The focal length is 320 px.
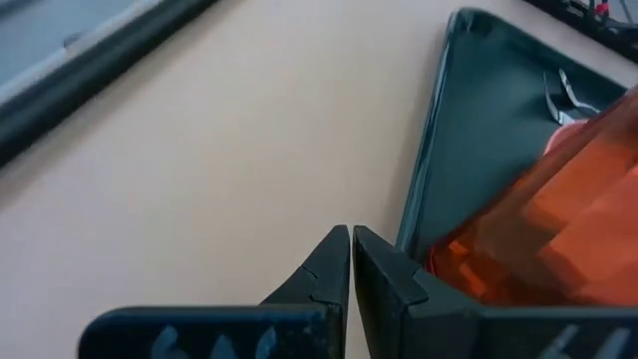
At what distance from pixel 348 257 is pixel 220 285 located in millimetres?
131

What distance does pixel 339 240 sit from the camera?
0.090m

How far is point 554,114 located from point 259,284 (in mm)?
367

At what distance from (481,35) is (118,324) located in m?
0.476

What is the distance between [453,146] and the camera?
0.955 feet

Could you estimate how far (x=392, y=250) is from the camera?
8.5cm

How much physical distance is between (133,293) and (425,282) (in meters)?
0.168

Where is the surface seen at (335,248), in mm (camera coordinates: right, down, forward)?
(4, 17, 84)

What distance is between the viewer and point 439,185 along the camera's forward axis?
263mm

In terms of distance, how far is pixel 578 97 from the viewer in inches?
15.24

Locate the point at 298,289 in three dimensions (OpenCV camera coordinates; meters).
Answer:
(-0.005, 0.021, 0.063)

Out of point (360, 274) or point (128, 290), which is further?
point (128, 290)

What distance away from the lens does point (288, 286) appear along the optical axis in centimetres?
6.4

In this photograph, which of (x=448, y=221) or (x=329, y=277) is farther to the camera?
(x=448, y=221)

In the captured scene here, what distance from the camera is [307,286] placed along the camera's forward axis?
0.064m

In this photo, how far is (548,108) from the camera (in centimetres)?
36.0

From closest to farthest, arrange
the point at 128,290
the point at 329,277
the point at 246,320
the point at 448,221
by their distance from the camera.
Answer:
the point at 246,320 < the point at 329,277 < the point at 128,290 < the point at 448,221
